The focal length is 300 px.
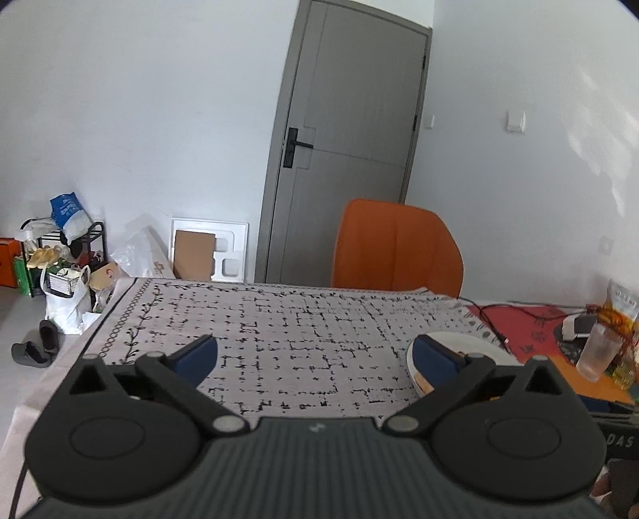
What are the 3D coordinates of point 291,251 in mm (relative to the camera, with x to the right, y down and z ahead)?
(-159, -92, 1849)

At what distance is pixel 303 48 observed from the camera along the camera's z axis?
138.7 centimetres

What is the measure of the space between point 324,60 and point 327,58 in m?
0.021

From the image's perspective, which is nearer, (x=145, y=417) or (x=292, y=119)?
(x=145, y=417)

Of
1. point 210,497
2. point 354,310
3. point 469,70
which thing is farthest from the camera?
point 469,70

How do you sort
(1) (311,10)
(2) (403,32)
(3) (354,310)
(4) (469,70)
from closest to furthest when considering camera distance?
(3) (354,310), (4) (469,70), (1) (311,10), (2) (403,32)

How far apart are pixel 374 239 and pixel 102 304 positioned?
1.501 meters

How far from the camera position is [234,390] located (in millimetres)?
304

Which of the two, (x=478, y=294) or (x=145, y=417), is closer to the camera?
(x=145, y=417)

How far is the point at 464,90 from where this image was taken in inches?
48.57

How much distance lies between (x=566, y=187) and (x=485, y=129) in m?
0.541

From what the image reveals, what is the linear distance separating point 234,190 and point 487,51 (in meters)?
1.607

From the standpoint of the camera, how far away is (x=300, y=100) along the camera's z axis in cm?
151.4

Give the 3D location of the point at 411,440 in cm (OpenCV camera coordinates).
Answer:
(2.0, 3.7, 5.3)

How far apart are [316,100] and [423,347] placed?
1.728 m

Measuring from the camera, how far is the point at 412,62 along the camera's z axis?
1.526m

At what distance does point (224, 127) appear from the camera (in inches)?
58.69

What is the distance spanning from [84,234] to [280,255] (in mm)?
1260

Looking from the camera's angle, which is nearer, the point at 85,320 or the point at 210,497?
the point at 210,497

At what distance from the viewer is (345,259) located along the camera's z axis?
0.780 m

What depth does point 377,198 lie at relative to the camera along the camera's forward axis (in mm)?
1840

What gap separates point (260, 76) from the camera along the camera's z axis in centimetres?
141.5

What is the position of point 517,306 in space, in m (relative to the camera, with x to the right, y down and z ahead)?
(0.570, 0.112, 0.700)
